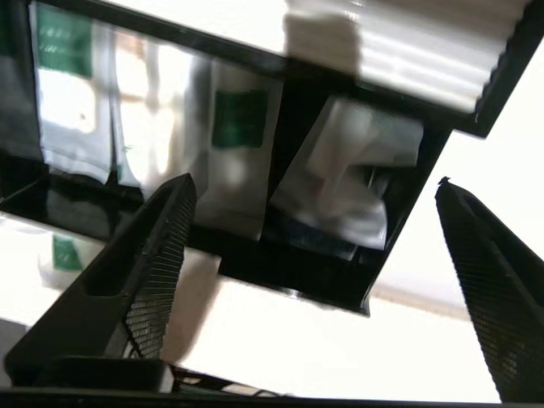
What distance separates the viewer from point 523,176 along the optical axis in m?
0.219

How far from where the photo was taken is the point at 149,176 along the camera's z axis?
20.6 centimetres

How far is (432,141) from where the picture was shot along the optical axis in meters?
0.157

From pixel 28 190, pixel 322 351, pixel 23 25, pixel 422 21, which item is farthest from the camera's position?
pixel 322 351

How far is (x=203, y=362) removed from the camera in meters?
0.320

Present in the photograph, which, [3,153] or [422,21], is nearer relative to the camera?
[422,21]

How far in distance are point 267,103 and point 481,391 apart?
290 mm

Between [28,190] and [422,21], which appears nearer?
[422,21]

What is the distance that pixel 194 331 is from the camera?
0.993ft

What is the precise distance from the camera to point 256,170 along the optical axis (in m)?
0.194

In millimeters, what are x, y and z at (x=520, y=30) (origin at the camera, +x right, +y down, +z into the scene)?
(81, -57, 116)

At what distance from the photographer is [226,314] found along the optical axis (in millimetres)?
289

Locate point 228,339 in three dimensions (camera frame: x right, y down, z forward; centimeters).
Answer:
(-3.6, 11.2, 30.2)

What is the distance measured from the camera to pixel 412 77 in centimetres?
12.7

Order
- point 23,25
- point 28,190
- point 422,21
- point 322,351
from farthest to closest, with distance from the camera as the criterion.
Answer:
point 322,351, point 28,190, point 23,25, point 422,21

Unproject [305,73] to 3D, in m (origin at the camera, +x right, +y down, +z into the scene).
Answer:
(0.012, -0.046, 0.131)

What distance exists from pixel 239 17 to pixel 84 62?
97mm

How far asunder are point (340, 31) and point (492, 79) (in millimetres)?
55

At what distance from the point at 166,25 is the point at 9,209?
137 mm

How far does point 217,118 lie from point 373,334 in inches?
7.95

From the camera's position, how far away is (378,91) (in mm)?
130

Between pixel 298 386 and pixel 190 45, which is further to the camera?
pixel 298 386

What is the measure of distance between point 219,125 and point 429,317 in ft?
0.665
